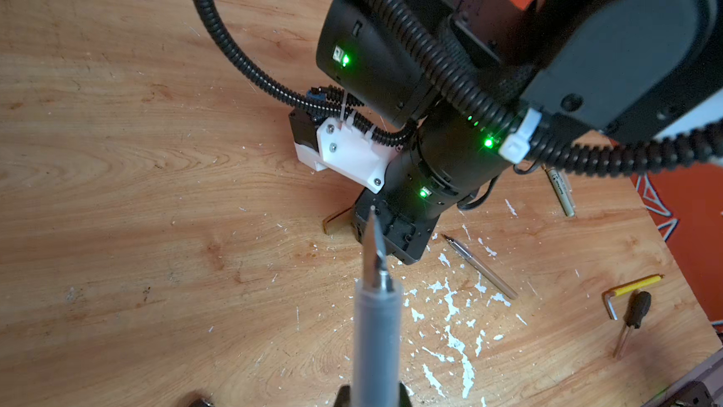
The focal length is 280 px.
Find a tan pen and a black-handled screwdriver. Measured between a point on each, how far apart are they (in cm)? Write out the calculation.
Tan pen: at (460, 248), depth ≈ 36.4 cm
Black-handled screwdriver: at (640, 300), depth ≈ 44.6 cm
Difference in the image plane ≈ 32.5 cm
Depth difference = 44.6 − 36.4 = 8.2 cm
Distance = √(difference in the image plane² + depth difference²) = √(32.5² + 8.2²) = 33.5 cm
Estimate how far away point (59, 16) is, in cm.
29.0
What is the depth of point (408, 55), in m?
0.139
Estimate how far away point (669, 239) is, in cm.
61.0
